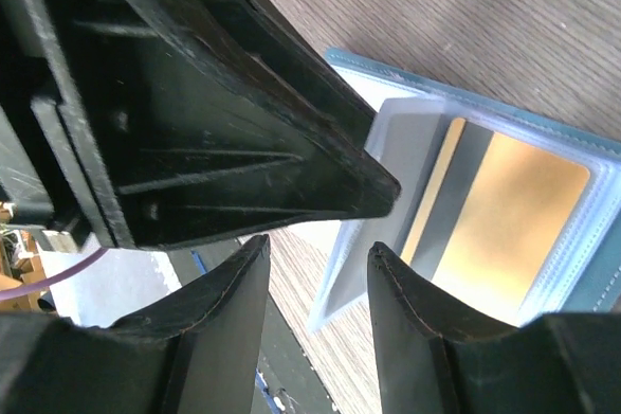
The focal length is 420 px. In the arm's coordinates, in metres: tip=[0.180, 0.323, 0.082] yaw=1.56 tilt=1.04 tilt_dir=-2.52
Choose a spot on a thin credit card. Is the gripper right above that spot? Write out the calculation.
Thin credit card: at (507, 197)
Going straight down, the gripper lands at: (397, 230)
Error right in the picture ≈ 0.046 m
Error up in the picture ≈ 0.017 m
Picture right, in the arm's axes = (cos(yaw), sin(yaw)) = (cos(1.56), sin(1.56)) = (0.011, 1.000)
Picture up, in the arm's axes = (-sin(yaw), cos(yaw)) = (-1.000, 0.011)
Move = error right × picture right + error up × picture up = 0.046 × (0.011, 1.000) + 0.017 × (-1.000, 0.011) = (-0.016, 0.046) m
Goal = tip + move = (0.180, 0.323) + (-0.016, 0.046) = (0.164, 0.369) m
Distance to move = √((-0.016)² + 0.046²) = 0.049 m
Lined up (within 0.02 m)? 0.049 ≥ 0.02, so no
